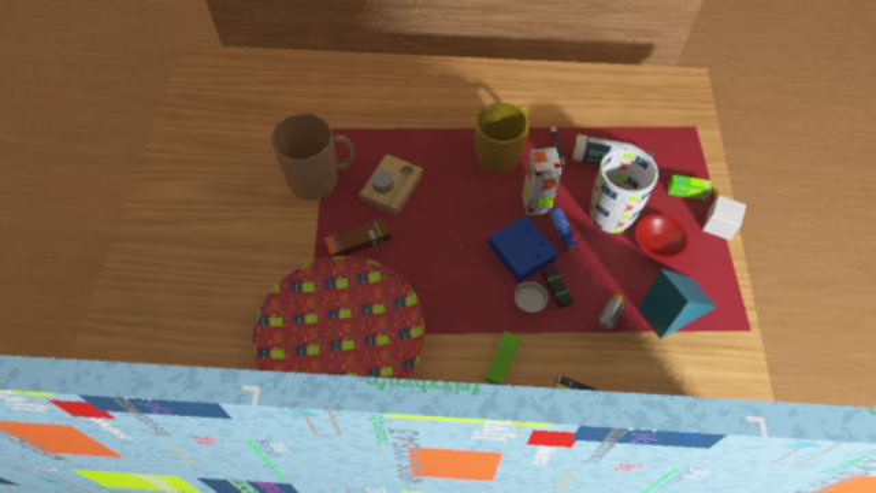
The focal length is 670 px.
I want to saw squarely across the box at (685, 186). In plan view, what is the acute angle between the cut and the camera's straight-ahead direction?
11 deg
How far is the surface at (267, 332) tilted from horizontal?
23 deg
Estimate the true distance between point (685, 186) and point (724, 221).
90 millimetres
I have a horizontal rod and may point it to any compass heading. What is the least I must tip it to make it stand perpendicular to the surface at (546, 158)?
90 deg
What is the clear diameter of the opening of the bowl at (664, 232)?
75 millimetres
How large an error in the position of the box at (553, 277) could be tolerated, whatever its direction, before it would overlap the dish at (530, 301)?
11 millimetres
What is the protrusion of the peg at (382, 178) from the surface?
20 millimetres
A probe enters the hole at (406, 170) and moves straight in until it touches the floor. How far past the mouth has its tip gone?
12 millimetres
